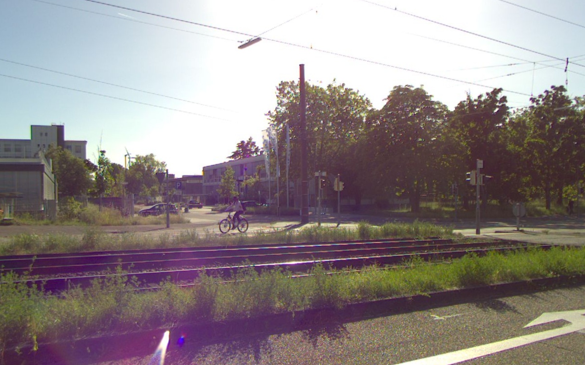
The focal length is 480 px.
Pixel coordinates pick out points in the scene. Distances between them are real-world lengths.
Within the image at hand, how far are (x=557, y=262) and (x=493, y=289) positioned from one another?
2423mm

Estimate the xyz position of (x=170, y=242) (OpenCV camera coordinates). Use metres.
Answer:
(-3.40, 1.59, 12.93)

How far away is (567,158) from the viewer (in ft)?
184

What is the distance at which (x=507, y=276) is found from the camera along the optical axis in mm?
8562

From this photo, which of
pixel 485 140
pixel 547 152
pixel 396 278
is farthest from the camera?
pixel 547 152

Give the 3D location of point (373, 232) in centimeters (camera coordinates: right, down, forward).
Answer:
(289, 178, 1799)

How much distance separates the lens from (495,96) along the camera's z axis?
164 feet

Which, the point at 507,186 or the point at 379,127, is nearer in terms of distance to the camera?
the point at 379,127

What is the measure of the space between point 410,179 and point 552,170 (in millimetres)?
19938

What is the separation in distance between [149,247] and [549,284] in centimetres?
892

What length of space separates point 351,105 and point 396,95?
16077mm

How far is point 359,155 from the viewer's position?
50.5 meters

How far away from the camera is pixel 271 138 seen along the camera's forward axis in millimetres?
57307

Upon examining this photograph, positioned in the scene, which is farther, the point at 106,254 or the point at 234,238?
the point at 234,238

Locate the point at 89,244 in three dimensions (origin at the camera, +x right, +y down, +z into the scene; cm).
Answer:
(-533, 156, 1199)

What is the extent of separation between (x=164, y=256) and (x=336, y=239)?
676 centimetres

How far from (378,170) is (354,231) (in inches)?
1236

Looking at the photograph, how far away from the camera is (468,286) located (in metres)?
7.74

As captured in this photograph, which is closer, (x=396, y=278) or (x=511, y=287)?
(x=396, y=278)

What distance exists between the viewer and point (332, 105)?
66.0 meters

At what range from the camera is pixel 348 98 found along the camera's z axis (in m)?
63.5

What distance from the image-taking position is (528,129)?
60.0 metres

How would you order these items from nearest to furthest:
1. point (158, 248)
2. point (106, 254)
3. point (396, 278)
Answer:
point (396, 278)
point (106, 254)
point (158, 248)
